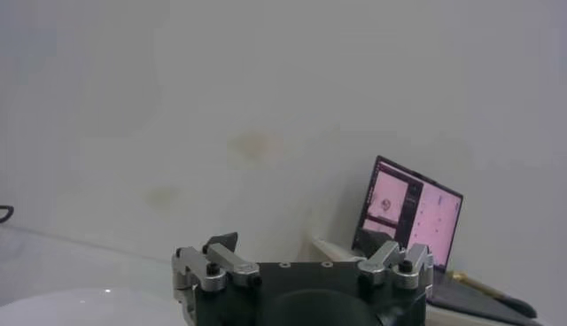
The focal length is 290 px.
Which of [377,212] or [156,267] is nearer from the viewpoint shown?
[156,267]

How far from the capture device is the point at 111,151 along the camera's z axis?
642mm

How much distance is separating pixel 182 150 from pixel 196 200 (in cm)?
12.5

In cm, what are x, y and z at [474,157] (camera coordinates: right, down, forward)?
(62.7, -3.1, 97.5)

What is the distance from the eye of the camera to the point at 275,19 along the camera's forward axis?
2.437 feet

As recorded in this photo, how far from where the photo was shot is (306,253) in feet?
2.641

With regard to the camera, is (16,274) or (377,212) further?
(377,212)

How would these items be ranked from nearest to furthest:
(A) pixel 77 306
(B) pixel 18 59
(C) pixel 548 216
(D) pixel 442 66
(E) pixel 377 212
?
(A) pixel 77 306
(B) pixel 18 59
(E) pixel 377 212
(D) pixel 442 66
(C) pixel 548 216

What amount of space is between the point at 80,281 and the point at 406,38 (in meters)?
0.977

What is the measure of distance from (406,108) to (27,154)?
94.4cm

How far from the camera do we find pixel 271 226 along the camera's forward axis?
77.6 cm

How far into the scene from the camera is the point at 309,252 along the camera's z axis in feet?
2.644

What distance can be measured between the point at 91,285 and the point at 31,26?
51.5 cm

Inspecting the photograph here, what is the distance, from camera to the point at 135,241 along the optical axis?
2.204 ft

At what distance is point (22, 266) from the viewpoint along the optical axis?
1.535 ft

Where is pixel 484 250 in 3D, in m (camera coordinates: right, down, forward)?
(0.684, 0.290, 1.009)

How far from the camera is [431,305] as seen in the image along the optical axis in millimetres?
519

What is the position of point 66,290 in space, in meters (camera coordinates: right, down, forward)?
(-0.332, 0.187, 0.440)

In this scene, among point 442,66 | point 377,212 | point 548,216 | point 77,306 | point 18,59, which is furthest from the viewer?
point 548,216

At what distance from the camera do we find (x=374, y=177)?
29.74 inches

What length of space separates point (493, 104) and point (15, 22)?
4.243 ft

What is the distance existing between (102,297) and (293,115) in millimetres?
557

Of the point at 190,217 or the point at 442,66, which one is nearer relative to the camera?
the point at 190,217
